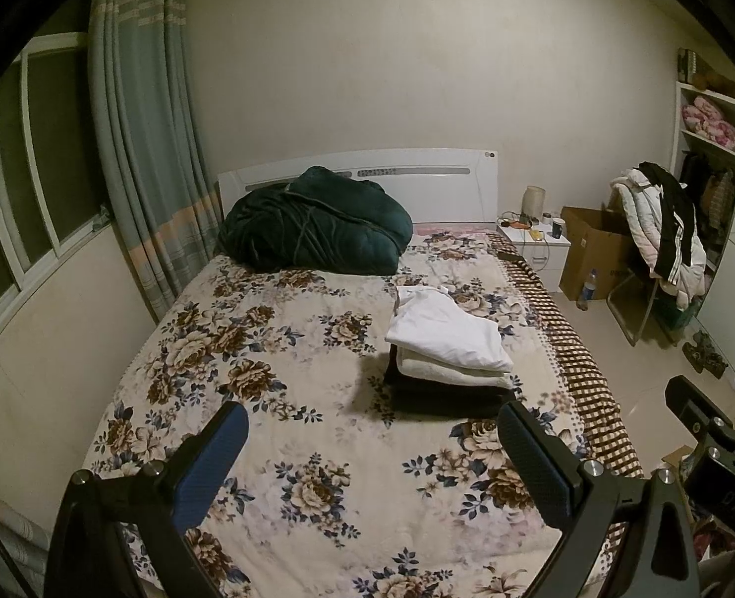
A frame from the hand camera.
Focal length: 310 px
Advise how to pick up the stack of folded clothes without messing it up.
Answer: Support the stack from underneath and lift it level so the folds stay in place.
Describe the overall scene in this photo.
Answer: This is a bedroom with a large bed in the middle, with a stack of folded clothes and a bundled blanket lying on it. A curtained window is on the left, while a nightstand, a cardboard box and a chair draped with clothes are on the right. Dark gripper parts are visible along the lower edge of the view.
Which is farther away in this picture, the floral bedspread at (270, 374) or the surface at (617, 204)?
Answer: The surface at (617, 204)
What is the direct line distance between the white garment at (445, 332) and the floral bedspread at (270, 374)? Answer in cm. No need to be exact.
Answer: 56 cm
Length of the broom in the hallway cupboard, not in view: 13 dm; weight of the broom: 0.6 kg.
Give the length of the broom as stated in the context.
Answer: 13 dm
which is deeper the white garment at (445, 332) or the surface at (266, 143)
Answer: The surface at (266, 143)
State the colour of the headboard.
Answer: The headboard is white.
